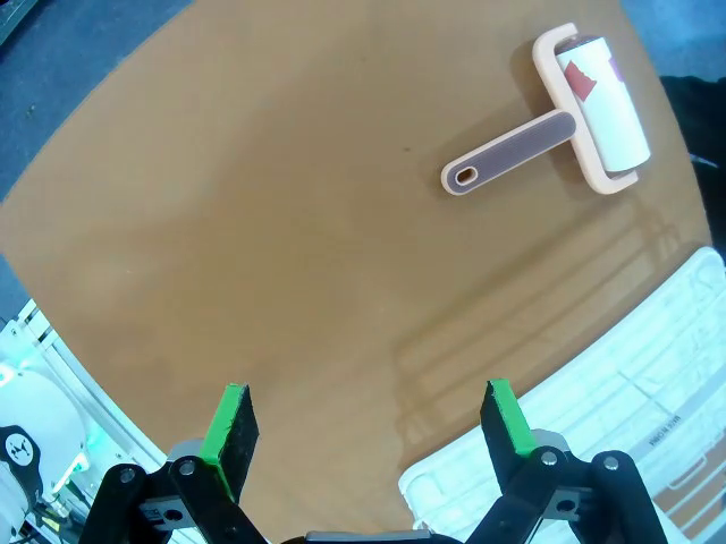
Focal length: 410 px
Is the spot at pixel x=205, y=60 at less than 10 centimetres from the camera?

no

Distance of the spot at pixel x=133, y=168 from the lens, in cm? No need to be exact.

approx. 27 centimetres

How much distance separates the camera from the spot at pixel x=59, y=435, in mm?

approx. 371 millimetres

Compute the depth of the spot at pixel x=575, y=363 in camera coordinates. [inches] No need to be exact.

approx. 14 inches

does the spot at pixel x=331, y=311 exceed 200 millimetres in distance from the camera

yes

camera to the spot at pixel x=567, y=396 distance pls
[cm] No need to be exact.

approx. 36 centimetres

